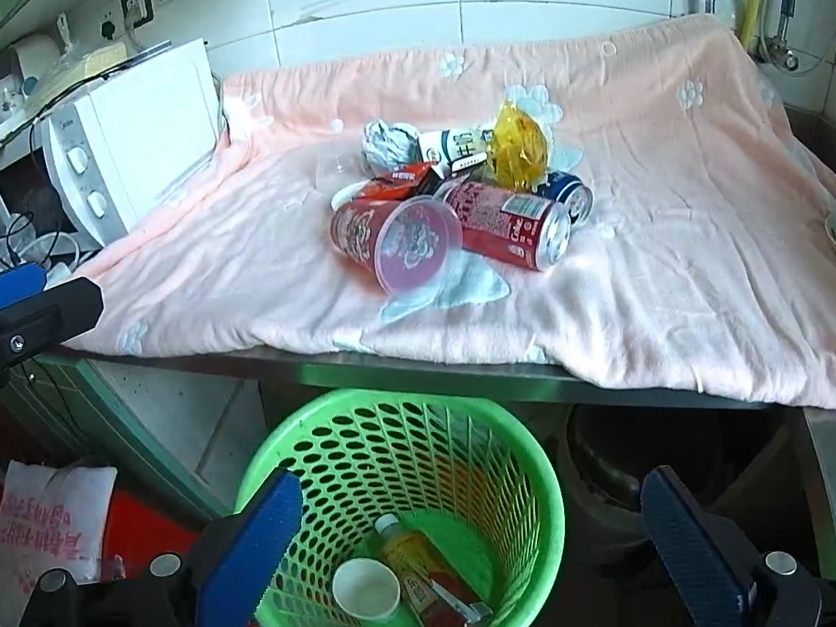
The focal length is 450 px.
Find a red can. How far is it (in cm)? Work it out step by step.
Position in the image: (504, 225)
Endpoints: (490, 257), (509, 191)
Apparent size = √((509 − 490)² + (257 − 191)²) = 69 px
Real size ≈ 6.3 cm
Depth = focal length × real size / apparent size = 450 × 6.3 / 69 = 41.1 cm
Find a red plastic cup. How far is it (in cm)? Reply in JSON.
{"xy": [398, 241], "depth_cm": 35.7}
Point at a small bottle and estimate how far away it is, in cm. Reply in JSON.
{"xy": [442, 601], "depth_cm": 42.2}
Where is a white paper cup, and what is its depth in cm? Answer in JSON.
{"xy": [365, 588], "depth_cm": 43.0}
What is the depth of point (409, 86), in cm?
61.4
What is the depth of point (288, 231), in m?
0.49
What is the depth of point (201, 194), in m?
0.56
